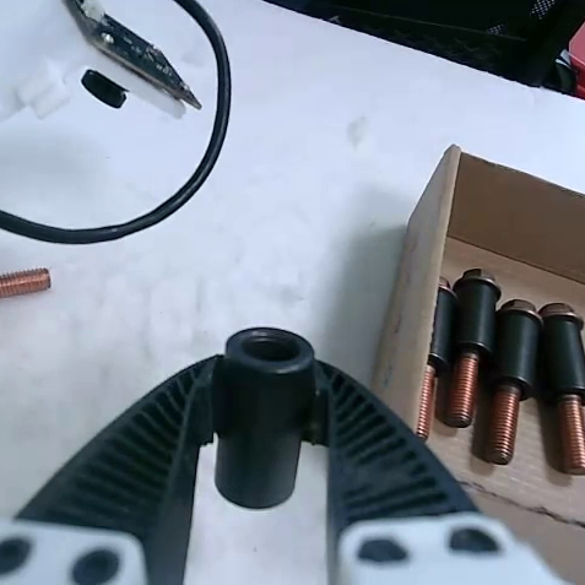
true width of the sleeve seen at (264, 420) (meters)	0.022
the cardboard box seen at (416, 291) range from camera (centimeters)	20.4
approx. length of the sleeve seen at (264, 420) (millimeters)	42
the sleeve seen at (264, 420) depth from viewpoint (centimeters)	12.1
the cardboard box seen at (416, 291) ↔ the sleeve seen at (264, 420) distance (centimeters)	10.3
